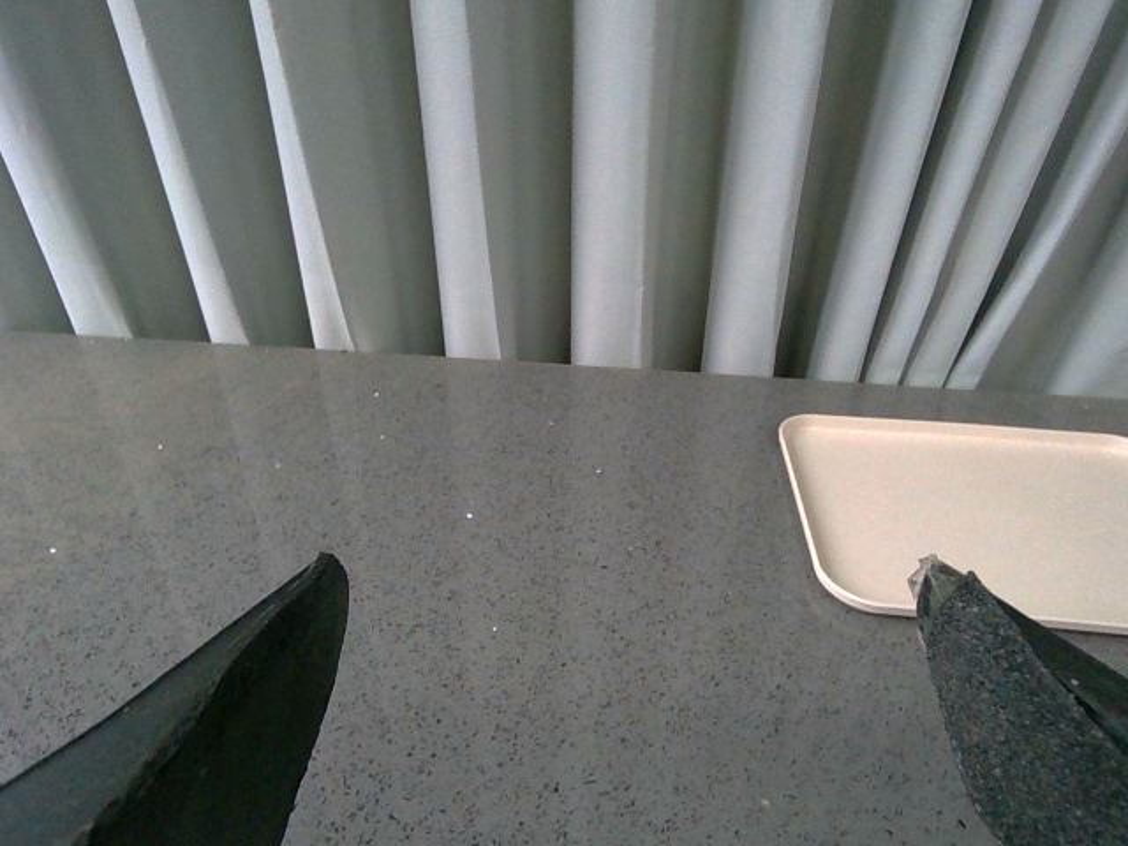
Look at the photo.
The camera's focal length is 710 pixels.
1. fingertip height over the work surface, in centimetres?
23 cm
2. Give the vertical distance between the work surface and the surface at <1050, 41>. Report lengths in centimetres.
29 cm
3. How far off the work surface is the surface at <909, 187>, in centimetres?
19 cm
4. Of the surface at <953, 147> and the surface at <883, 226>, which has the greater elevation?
the surface at <953, 147>
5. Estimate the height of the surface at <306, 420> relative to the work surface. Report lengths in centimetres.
0 cm
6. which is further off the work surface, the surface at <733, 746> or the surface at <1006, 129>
the surface at <1006, 129>
